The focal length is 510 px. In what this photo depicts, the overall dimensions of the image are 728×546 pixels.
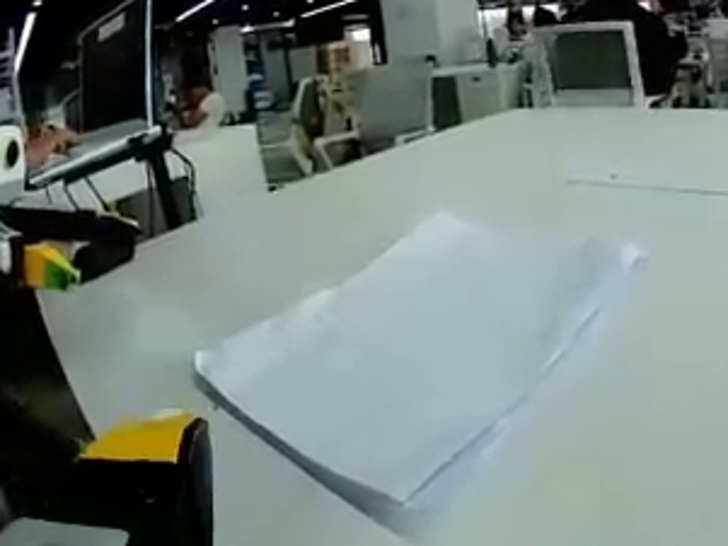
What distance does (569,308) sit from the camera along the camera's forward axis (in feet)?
1.07

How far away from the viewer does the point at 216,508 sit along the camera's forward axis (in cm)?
23.2

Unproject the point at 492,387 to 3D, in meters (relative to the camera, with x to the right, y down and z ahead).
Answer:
(0.068, 0.064, 0.269)

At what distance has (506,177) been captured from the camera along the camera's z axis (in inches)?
26.29

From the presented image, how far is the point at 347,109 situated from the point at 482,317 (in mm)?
2677

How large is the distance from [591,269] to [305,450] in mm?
255

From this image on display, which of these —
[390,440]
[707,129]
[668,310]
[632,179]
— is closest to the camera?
[390,440]

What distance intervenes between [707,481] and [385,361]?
0.20 m

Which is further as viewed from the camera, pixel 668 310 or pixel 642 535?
pixel 668 310

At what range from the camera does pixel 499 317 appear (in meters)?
0.34

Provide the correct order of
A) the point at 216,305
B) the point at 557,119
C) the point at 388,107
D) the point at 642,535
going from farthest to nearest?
1. the point at 388,107
2. the point at 557,119
3. the point at 216,305
4. the point at 642,535

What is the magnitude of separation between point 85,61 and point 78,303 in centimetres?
68.2

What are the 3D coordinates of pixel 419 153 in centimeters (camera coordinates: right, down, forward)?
(10.0, -22.1, 91.9)

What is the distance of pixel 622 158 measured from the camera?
0.65 meters

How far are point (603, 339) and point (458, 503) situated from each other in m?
0.15

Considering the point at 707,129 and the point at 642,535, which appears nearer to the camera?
the point at 642,535

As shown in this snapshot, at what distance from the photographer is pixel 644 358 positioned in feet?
0.85

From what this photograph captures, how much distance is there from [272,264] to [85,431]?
0.908ft

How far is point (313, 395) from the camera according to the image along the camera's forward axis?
0.987 ft

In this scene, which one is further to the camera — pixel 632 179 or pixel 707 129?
pixel 707 129

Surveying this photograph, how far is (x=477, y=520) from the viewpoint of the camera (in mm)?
197

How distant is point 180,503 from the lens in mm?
89

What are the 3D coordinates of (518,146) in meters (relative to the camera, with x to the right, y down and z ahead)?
(0.269, -0.223, 0.843)
